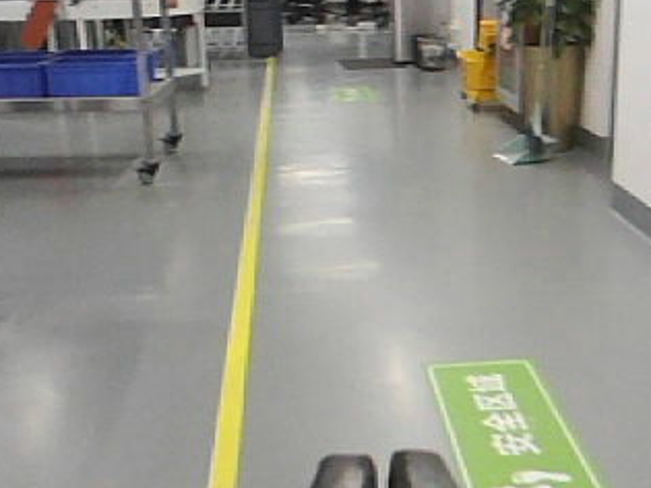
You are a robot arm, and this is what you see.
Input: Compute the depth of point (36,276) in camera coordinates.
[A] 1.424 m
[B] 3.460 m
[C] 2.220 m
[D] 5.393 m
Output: [B] 3.460 m
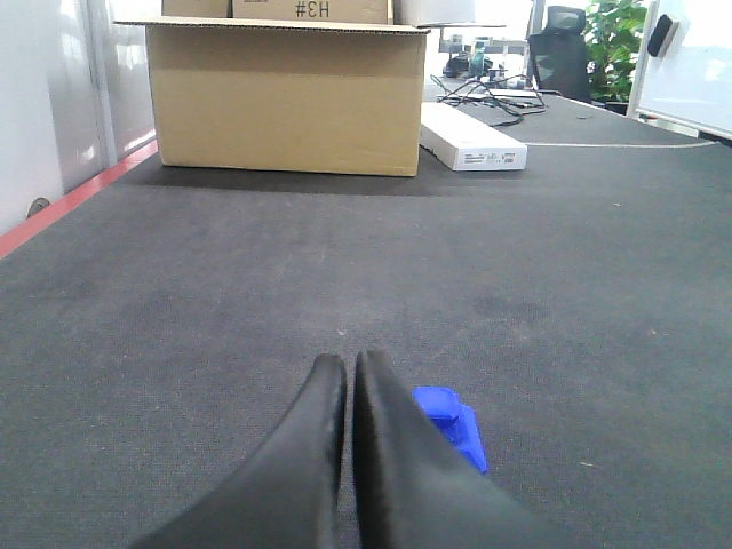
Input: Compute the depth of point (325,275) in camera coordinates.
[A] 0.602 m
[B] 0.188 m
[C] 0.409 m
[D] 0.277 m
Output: [A] 0.602 m
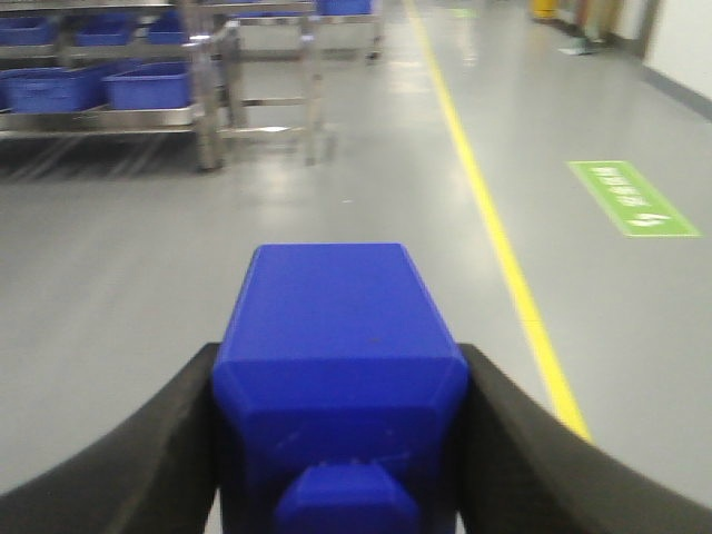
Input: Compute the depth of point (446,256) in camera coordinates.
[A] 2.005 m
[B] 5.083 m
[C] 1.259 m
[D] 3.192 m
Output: [A] 2.005 m
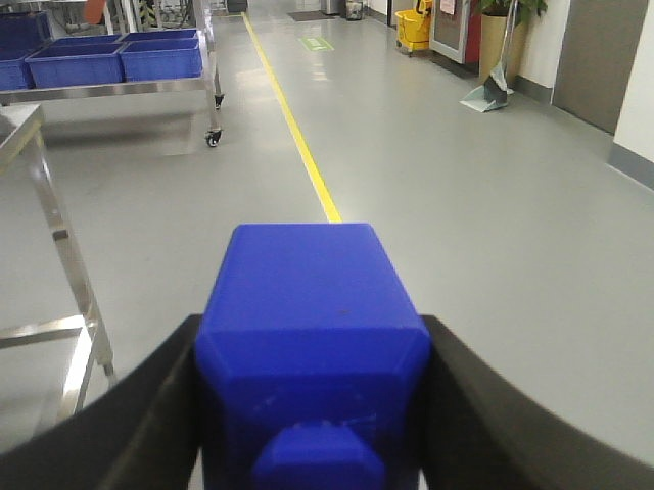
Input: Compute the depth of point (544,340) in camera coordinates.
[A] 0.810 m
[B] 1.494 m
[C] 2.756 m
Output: [B] 1.494 m
